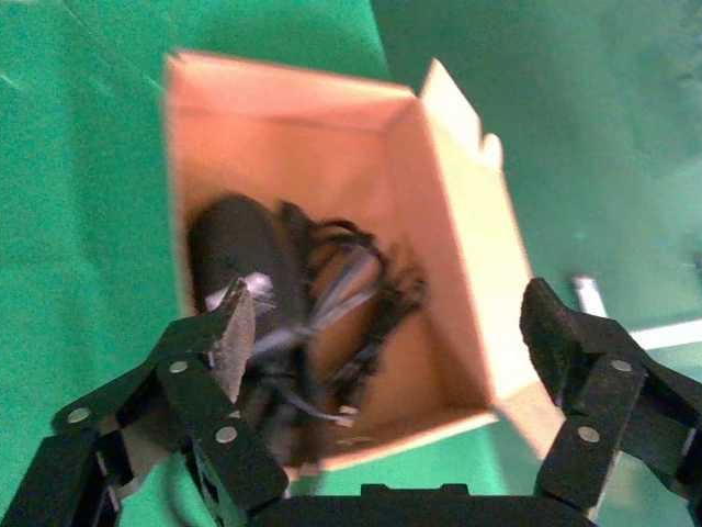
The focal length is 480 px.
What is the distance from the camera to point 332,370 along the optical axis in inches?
12.43

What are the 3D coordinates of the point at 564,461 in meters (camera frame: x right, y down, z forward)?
(0.036, 0.033, 0.079)

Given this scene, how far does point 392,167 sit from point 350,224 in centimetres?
7.3

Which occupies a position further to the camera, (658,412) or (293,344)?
(293,344)

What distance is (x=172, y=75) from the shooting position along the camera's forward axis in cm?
30.9

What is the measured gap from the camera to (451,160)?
0.385 metres

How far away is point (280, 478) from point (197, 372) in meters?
0.037

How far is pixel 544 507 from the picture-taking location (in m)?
0.069

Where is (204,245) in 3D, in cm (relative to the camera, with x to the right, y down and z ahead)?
(-8.6, -1.1, 28.3)

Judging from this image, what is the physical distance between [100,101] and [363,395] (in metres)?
0.257

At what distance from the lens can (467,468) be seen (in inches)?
12.92

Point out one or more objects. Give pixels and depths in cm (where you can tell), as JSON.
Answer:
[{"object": "box", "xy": [457, 221], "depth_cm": 35.9}, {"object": "mouse", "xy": [240, 255], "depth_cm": 28.0}, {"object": "cord", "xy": [388, 312]}]

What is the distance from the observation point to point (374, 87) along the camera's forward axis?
355 mm

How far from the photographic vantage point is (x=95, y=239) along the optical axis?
0.278 meters

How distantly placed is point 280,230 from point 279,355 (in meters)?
0.078

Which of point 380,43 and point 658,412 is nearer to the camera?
point 658,412

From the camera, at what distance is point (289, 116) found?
360mm

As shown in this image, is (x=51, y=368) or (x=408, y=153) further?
(x=408, y=153)
